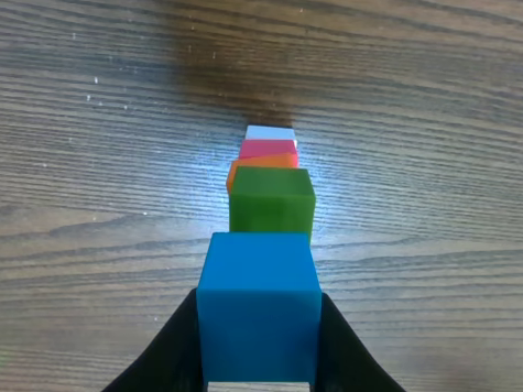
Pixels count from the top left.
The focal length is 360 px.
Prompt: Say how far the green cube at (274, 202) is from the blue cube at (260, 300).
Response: 34 mm

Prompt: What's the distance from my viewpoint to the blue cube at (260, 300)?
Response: 77 mm

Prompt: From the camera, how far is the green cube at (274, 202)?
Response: 103 mm

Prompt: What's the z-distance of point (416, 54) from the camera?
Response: 187 mm

